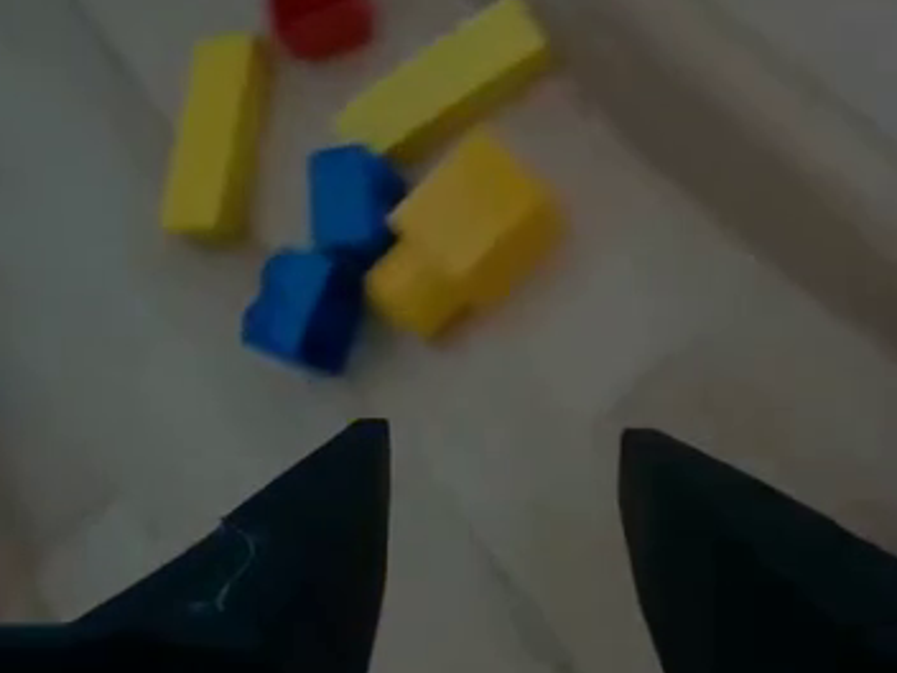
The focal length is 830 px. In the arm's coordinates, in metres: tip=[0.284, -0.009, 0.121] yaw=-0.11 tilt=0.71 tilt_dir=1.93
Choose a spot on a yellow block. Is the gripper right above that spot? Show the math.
Yellow block: pixel (210, 164)
Going straight down, the gripper lands at: (649, 490)
Error right in the picture ≈ -0.139 m
Error up in the picture ≈ 0.111 m
Picture right, in the arm's axes = (cos(yaw), sin(yaw)) = (cos(-0.11), sin(-0.11)) = (0.994, -0.110)
Picture up, in the arm's axes = (-sin(yaw), cos(yaw)) = (0.110, 0.994)
Move = error right · picture right + error up · picture up = -0.139 · (0.994, -0.110) + 0.111 · (0.110, 0.994) = (-0.126, 0.126) m
Target = tip + move = (0.284, -0.009) + (-0.126, 0.126) = (0.158, 0.117) m
Distance to move = √((-0.126)² + 0.126²) = 0.178 m
Lined up (within 0.02 m)? 0.178 ≥ 0.02, so no
